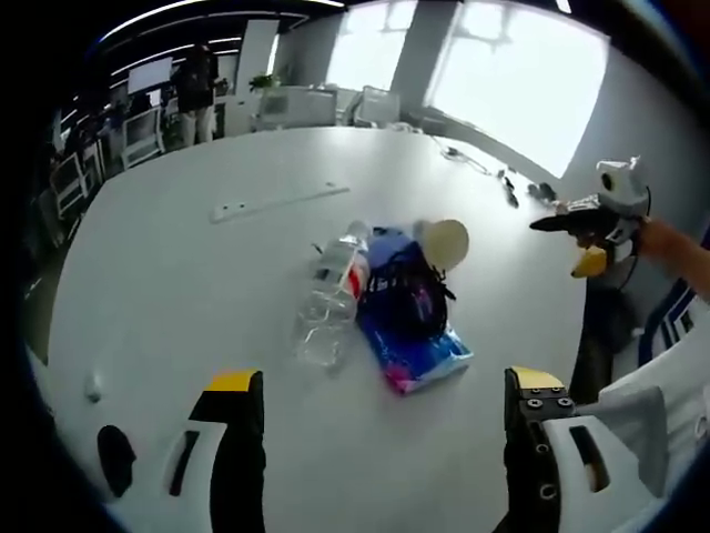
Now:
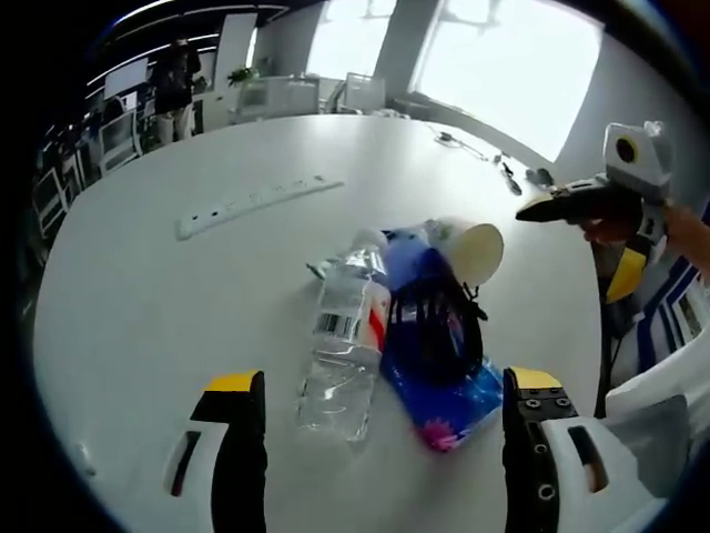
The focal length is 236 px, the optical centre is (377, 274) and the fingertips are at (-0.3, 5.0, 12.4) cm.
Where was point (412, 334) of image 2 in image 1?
[384, 301]
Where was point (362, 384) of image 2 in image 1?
[338, 327]
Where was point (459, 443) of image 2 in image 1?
[416, 386]
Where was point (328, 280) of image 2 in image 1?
[325, 252]
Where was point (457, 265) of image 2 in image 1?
[428, 253]
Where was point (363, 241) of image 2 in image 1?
[355, 228]
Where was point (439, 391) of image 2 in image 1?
[404, 345]
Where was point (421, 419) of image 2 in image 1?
[385, 361]
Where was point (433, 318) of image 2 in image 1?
[402, 288]
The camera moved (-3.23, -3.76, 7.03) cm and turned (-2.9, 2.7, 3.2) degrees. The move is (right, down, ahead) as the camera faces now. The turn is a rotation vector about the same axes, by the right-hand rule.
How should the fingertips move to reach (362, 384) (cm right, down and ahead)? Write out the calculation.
Match in image 1: (338, 327)
Lens distortion: too large to triangulate
Depth by eye: about 14.0 cm
Right of the camera: about -1.0 cm
Down from the camera: about 7.1 cm
Offset = (right, down, depth) - fingertips = (-1.0, 7.1, 14.0) - (-0.3, 5.0, 12.4) = (-0.7, 2.1, 1.6) cm
Between the fingers? no
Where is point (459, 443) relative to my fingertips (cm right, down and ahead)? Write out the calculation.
Match in image 1: (416, 386)
Lens distortion: too large to triangulate
Depth by eye: about 14.7 cm
Right of the camera: about 6.7 cm
Down from the camera: about 13.8 cm
Offset = (right, down, depth) - fingertips = (6.7, 13.8, 14.7) - (-0.3, 5.0, 12.4) = (7.0, 8.8, 2.3) cm
Between the fingers? no
